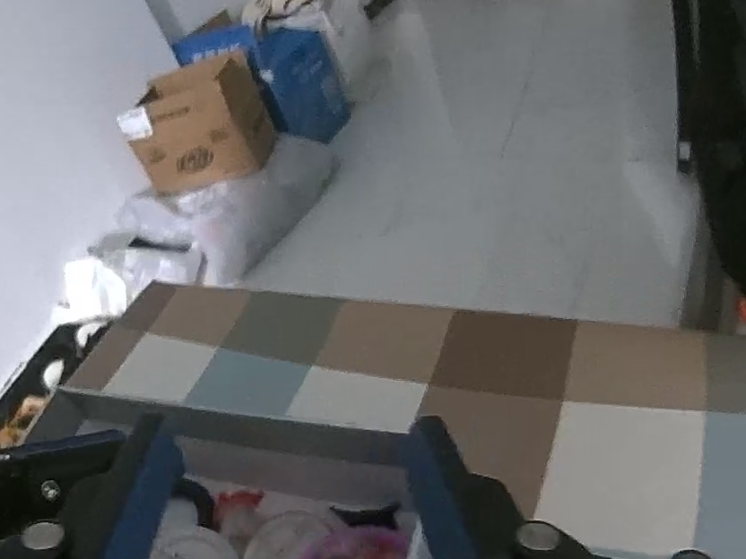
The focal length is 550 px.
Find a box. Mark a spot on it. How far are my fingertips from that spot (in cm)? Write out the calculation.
Where the fingertips would meet: at (298, 436), depth ~ 12.9 cm
Box: at (200, 128), depth ~ 108.8 cm
Ahead = object depth - fingertip depth = 108.8 - 12.9 = 95.9 cm
Right of the fingertips ~ -19.1 cm
Down from the fingertips ~ -35.4 cm
Distance = sqrt(ahead**2 + right**2 + down**2) = sqrt(95.9**2 + (-19.1)**2 + (-35.4)**2) = 104.0 cm
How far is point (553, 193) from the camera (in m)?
0.959
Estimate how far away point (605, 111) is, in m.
1.092
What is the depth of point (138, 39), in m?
1.198
